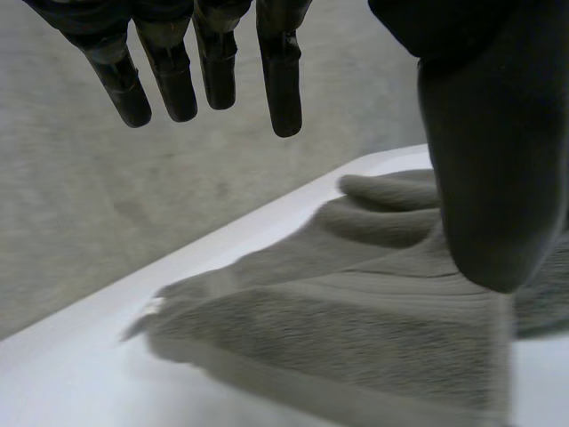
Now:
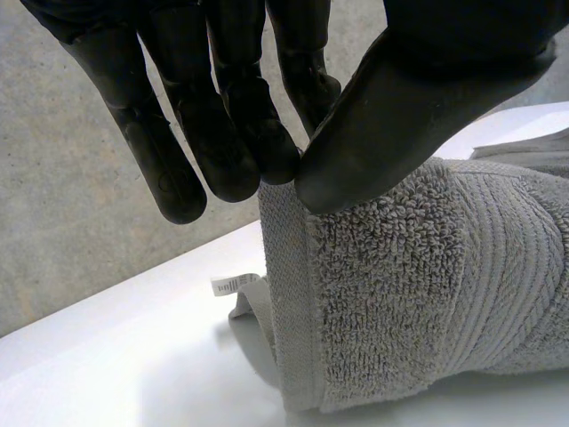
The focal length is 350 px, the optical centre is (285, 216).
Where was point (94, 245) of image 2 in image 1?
out of view
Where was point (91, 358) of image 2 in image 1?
out of view
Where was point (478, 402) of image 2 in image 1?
out of view
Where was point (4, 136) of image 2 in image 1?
out of view
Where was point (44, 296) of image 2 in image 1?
out of view
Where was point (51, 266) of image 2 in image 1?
out of view
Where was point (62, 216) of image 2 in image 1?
out of view
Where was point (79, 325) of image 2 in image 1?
out of view
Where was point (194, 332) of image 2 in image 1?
out of view
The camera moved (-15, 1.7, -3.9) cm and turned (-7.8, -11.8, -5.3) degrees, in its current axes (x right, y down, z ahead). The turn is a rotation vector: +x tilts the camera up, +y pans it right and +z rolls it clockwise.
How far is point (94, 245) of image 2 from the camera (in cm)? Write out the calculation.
Match in image 1: out of view, so can't triangulate
Depth ≈ 55.8 cm
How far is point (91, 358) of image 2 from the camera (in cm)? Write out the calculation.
Match in image 1: out of view, so can't triangulate
Depth ≈ 37.7 cm
